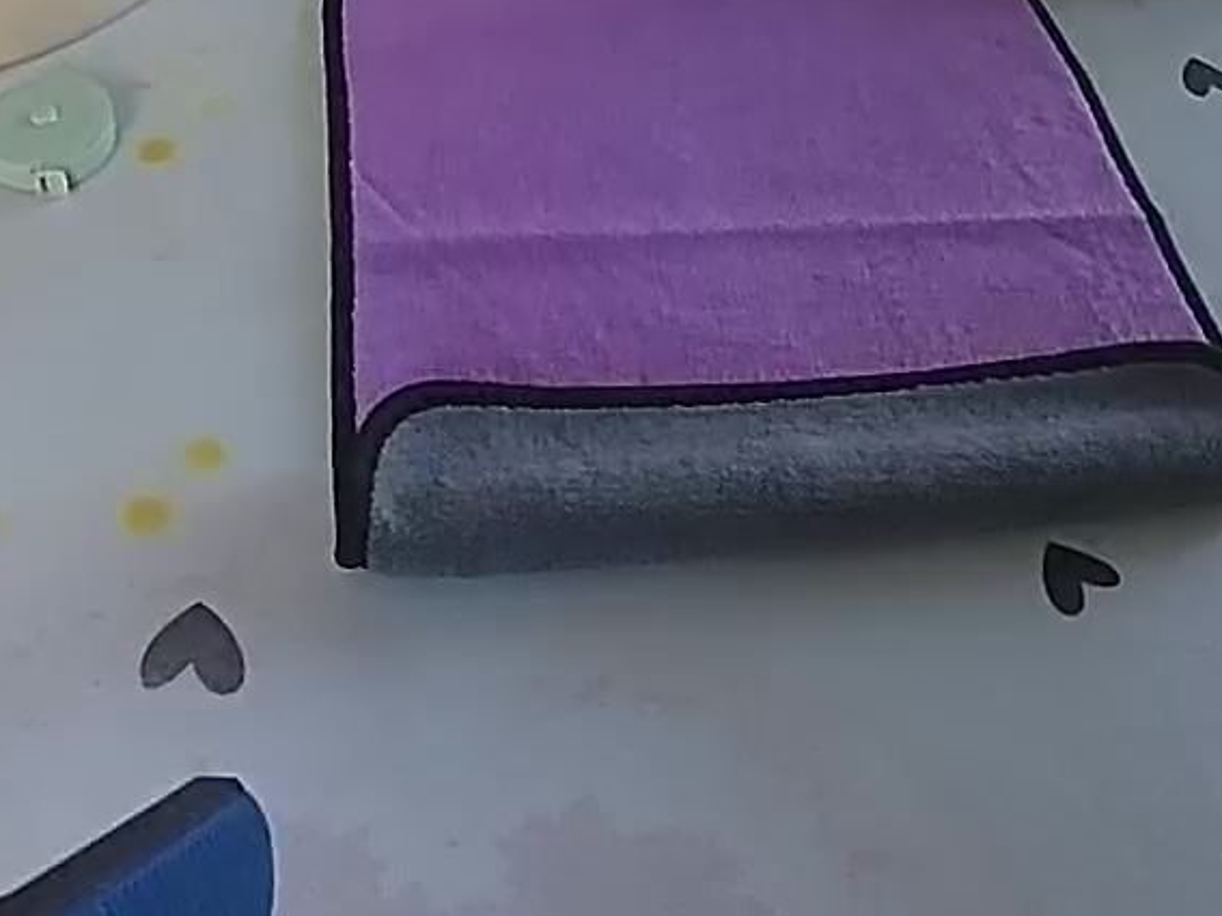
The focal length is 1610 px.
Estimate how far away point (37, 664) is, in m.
0.394
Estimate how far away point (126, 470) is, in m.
0.440
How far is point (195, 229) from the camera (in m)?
0.504
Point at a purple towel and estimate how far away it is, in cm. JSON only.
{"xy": [656, 195], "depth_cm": 54.5}
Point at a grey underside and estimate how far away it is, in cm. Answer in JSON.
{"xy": [477, 486], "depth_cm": 43.5}
